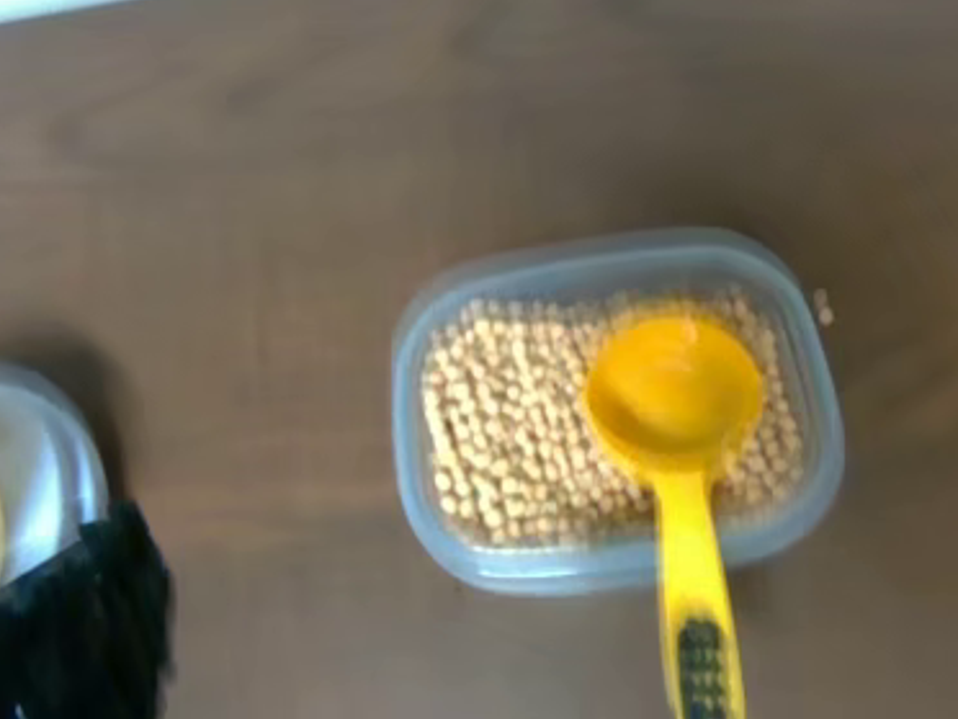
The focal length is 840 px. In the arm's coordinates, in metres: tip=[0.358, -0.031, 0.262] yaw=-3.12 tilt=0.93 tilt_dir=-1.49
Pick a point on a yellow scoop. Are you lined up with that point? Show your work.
Yellow scoop: at (673, 385)
Where the gripper would land if lowered straight down: (602, 663)
Offset right in the image ≈ 0.031 m
Offset up in the image ≈ 0.094 m
Image right, in the arm's axes = (cos(yaw), sin(yaw)) = (cos(-3.12), sin(-3.12)) = (-1.000, -0.022)
Image up, in the arm's axes = (-sin(yaw), cos(yaw)) = (0.022, -1.000)
Move = offset right * image right + offset up * image up = 0.031 * (-1.000, -0.022) + 0.094 * (0.022, -1.000) = (-0.029, -0.095) m
Goal = tip + move = (0.358, -0.031) + (-0.029, -0.095) = (0.329, -0.126) m
Distance to move = sqrt((-0.029)^2 + (-0.095)^2) = 0.099 m
Lined up (within 0.02 m)? 0.099 >= 0.02, so no
